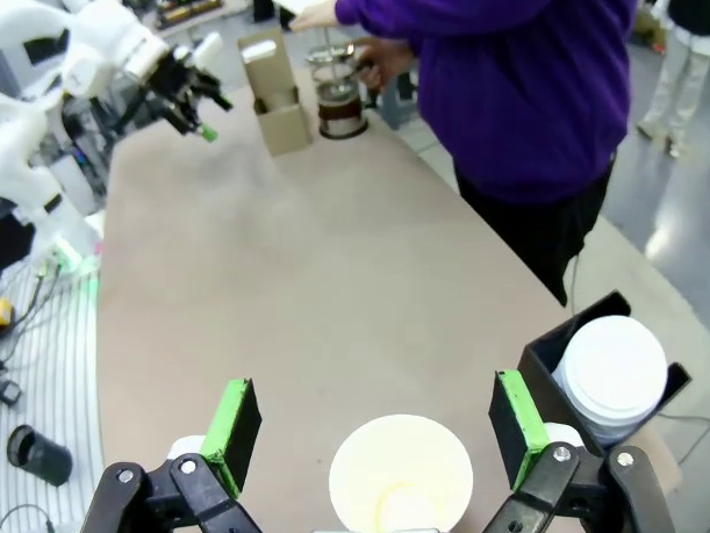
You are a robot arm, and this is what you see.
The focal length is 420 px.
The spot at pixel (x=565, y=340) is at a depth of 32 centimetres.
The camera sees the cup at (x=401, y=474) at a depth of 32 centimetres.
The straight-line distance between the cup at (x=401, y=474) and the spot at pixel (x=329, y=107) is 65 centimetres.
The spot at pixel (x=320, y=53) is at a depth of 69 centimetres.
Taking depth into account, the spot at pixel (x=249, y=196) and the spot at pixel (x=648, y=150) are 238 centimetres apart.
